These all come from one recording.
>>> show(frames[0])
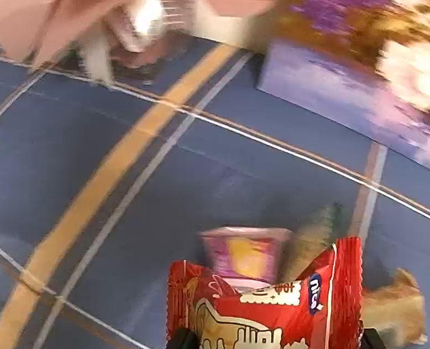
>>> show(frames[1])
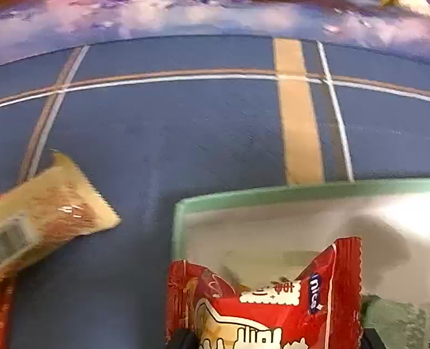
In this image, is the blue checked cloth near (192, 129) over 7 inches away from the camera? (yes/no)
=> yes
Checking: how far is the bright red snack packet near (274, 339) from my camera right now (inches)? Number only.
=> 3.5
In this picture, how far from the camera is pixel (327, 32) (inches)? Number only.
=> 12.2
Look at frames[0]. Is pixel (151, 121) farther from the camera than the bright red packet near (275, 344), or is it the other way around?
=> pixel (151, 121)
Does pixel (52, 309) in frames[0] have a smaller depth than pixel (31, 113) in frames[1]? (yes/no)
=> yes
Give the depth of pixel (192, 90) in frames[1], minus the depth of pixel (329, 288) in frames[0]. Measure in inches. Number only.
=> 7.2
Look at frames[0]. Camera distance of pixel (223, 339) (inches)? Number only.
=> 3.6
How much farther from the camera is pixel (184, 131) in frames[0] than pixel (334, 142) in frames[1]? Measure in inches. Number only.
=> 4.1
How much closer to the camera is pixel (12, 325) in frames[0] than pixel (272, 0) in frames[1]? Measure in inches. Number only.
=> 2.9
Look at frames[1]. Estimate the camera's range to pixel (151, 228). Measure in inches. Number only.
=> 8.3
